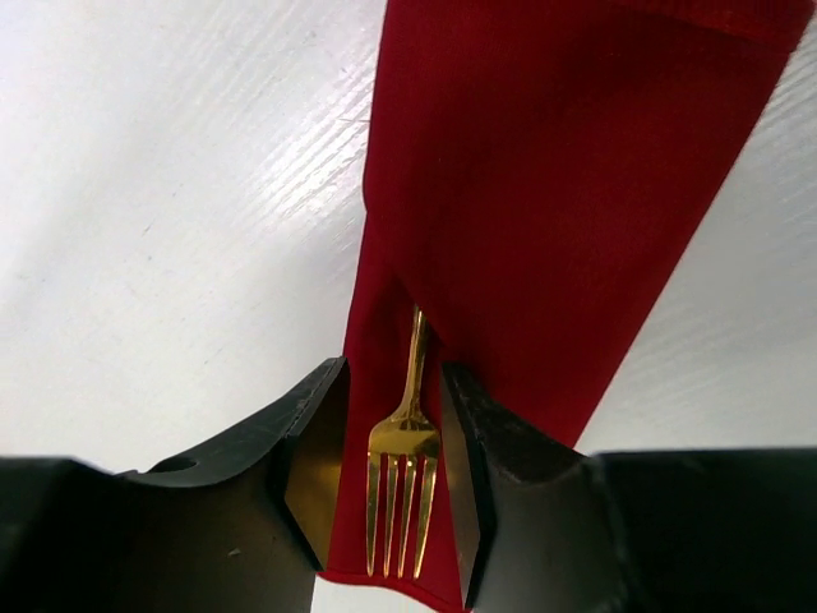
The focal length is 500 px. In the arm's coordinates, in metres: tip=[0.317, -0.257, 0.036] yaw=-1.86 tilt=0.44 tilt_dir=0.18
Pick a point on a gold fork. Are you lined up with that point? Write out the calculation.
Gold fork: at (406, 434)
Spot straight below the gripper: (401, 346)
Gap right in the picture: about 0.003 m
Gap up in the picture: about -0.028 m
Picture right, in the arm's axes = (cos(yaw), sin(yaw)) = (cos(-1.86), sin(-1.86)) = (-0.285, -0.958)
Picture up, in the arm's axes = (-sin(yaw), cos(yaw)) = (0.958, -0.285)
Move = gap right * picture right + gap up * picture up = 0.003 * (-0.285, -0.958) + (-0.028) * (0.958, -0.285) = (-0.028, 0.005) m
Target = tip + move = (0.317, -0.257) + (-0.028, 0.005) = (0.289, -0.252) m
Distance to move = sqrt((-0.028)^2 + 0.005^2) = 0.028 m
Lined up (within 0.02 m)? 0.028 >= 0.02, so no
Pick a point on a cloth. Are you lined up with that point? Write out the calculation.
Cloth: at (557, 139)
Spot straight below the gripper: (401, 346)
Gap right in the picture: about 0.040 m
Gap up in the picture: about 0.064 m
Picture right, in the arm's axes = (cos(yaw), sin(yaw)) = (cos(-1.86), sin(-1.86)) = (-0.285, -0.958)
Picture up, in the arm's axes = (-sin(yaw), cos(yaw)) = (0.958, -0.285)
Move = gap right * picture right + gap up * picture up = 0.040 * (-0.285, -0.958) + 0.064 * (0.958, -0.285) = (0.050, -0.057) m
Target = tip + move = (0.317, -0.257) + (0.050, -0.057) = (0.367, -0.314) m
Distance to move = sqrt(0.050^2 + (-0.057)^2) = 0.076 m
Lined up (within 0.02 m)? 0.076 >= 0.02, so no
